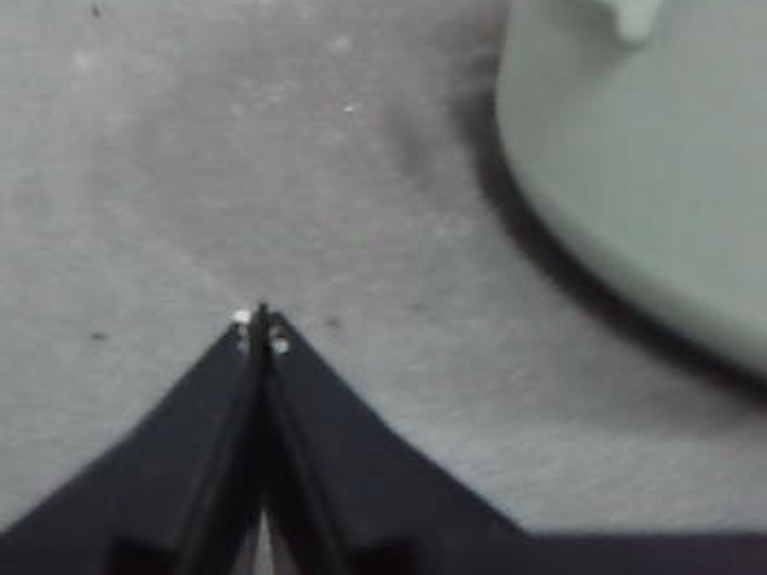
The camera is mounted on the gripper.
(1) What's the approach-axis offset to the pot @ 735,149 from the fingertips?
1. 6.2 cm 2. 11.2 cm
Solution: 2
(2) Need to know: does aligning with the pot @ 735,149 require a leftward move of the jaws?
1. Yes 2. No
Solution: 2
